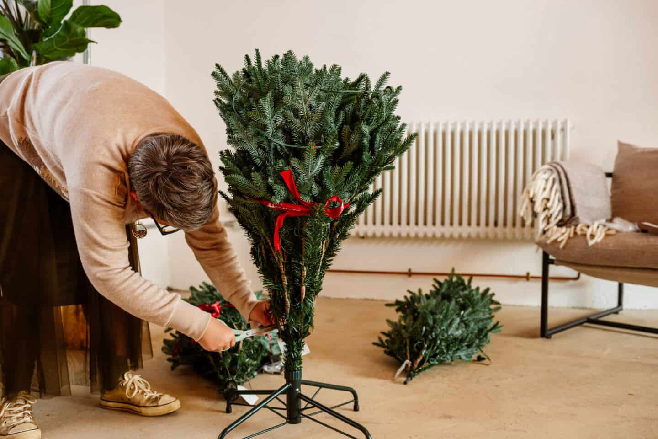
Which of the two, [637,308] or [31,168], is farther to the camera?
[637,308]

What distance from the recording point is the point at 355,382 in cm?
201

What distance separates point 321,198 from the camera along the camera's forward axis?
1.33 meters

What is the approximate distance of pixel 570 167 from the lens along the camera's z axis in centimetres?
257

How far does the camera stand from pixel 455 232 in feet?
10.3

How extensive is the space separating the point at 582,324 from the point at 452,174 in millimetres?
1041

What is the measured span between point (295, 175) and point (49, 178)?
70 centimetres

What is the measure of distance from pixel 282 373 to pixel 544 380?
3.20 ft

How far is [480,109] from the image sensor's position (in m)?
3.18

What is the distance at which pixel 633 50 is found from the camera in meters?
2.97

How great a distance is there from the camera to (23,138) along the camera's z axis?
4.75ft

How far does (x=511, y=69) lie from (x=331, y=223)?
2146mm

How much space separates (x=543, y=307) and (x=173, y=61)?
2.69m

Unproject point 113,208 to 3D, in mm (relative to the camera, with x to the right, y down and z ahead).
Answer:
(-480, -25, 1228)

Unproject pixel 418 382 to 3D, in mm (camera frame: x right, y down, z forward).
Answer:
(326, 597, 2014)

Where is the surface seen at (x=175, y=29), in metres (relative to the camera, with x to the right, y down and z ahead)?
(-0.99, -1.24, 3.58)

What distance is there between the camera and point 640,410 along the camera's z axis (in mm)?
1748

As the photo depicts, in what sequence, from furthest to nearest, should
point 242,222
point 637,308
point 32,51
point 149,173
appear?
point 637,308
point 32,51
point 242,222
point 149,173

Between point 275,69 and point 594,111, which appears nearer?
point 275,69

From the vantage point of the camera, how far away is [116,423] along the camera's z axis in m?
1.70

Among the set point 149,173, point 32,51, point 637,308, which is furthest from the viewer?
point 637,308

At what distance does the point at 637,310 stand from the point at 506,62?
1539mm
